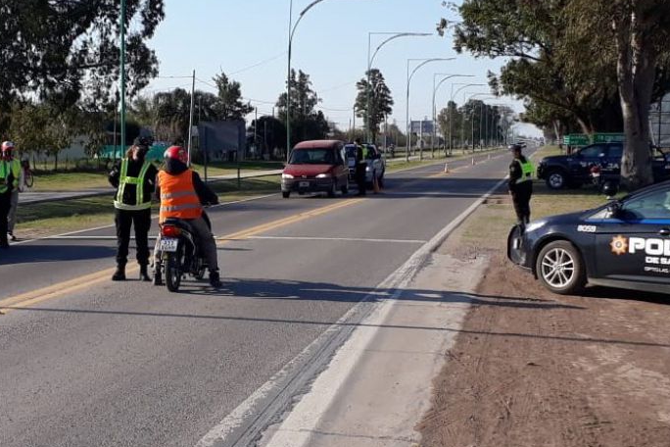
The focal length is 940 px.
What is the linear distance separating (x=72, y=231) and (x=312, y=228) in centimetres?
510

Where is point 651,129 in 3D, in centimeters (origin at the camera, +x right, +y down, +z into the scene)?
(2304, -681, 6898)

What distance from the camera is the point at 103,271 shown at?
42.7 feet

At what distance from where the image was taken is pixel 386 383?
7.09 meters

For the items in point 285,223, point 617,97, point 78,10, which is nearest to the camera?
point 285,223

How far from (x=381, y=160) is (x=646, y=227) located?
1112 inches

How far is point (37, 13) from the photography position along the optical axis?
35.3 m

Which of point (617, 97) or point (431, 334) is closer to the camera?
point (431, 334)

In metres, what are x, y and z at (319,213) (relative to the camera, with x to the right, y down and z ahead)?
(-0.39, -0.27, 24.37)

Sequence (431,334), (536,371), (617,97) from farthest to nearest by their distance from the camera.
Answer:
(617,97) > (431,334) > (536,371)

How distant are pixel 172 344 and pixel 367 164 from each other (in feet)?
85.4

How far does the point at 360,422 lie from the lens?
6103mm

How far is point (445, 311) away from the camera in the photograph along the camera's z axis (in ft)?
33.4

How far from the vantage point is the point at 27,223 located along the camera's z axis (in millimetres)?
22631

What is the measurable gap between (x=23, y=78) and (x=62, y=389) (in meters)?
33.1

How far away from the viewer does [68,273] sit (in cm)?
1291

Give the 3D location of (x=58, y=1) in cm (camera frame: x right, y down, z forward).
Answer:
(-1149, -921, 3888)

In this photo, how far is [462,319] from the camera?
9.74 metres

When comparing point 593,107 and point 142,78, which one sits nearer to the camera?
point 142,78

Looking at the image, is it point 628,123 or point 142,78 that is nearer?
point 628,123

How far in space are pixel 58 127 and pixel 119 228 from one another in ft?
156

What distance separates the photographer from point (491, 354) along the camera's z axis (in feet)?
26.4

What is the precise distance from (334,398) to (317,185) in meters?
24.8
